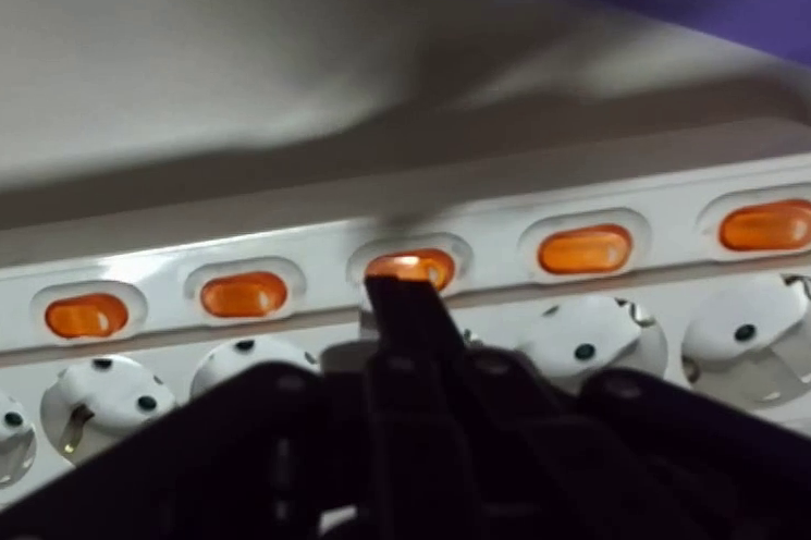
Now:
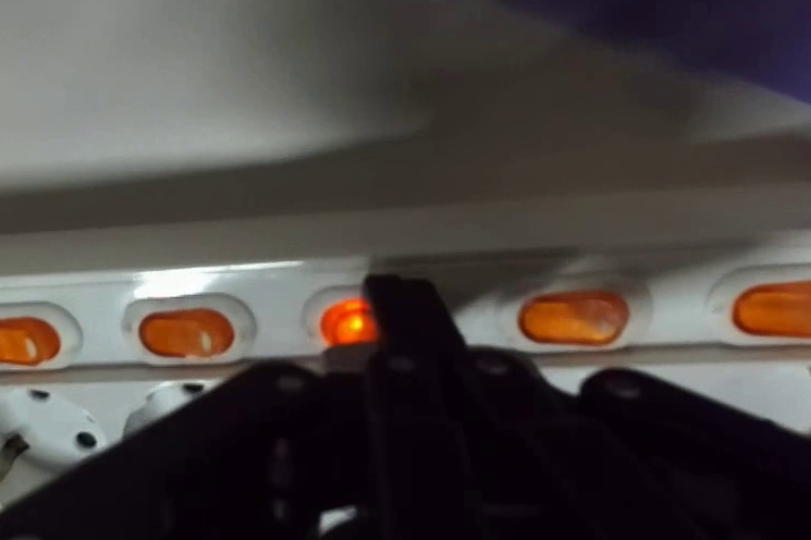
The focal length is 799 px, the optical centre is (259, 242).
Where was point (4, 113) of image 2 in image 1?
[49, 110]
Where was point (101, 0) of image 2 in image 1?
[136, 0]
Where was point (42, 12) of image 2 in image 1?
[82, 14]
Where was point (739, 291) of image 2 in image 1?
[723, 215]
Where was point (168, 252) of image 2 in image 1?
[218, 224]
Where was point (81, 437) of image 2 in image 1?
[142, 401]
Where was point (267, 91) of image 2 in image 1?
[292, 72]
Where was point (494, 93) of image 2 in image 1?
[496, 59]
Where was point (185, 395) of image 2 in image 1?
[239, 357]
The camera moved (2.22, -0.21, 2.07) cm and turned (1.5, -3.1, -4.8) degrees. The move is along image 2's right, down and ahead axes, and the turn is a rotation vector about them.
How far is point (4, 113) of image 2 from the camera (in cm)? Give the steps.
Same point in image 1: (49, 110)
Lens distortion: small
Without the rotation = (49, 110) rotated by (-1.5, 3.1, 4.8) degrees = (106, 118)
Shift in x = 106 − 4 = 102 px
Pixels from centre = 106 − 259 = -153 px
Depth = (focal length × move right − pixels from centre × move ahead) ÷ shift = (799 × 2.22 − (-153) × 2.07) ÷ 102 = (1773.78 − (-316.71)) ÷ 102 = 2090.49 ÷ 102 = 20.5 cm
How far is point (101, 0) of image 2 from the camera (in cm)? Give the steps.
Same point in image 1: (136, 0)
Lens distortion: small
Without the rotation = (136, 0) rotated by (-1.5, 3.1, 4.8) degrees = (200, 17)
Shift in x = 200 − 101 = 99 px
Pixels from centre = 200 − 259 = -59 px
Depth = (focal length × move right − pixels from centre × move ahead) ÷ shift = (799 × 2.22 − (-59) × 2.07) ÷ 99 = (1773.78 − (-122.13)) ÷ 99 = 1895.91 ÷ 99 = 19.2 cm
